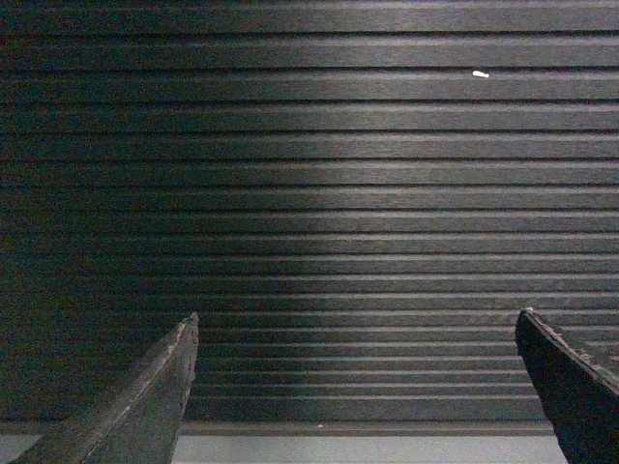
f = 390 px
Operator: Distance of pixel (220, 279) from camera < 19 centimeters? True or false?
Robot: False.
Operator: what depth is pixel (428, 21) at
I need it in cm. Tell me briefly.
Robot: Seen from the camera, pixel (428, 21) lies at a depth of 26 centimeters.
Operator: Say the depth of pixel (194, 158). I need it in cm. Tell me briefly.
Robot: Pixel (194, 158) has a depth from the camera of 31 centimeters.
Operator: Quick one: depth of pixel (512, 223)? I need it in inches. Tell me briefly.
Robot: From the viewpoint of this photo, pixel (512, 223) is 13 inches away.
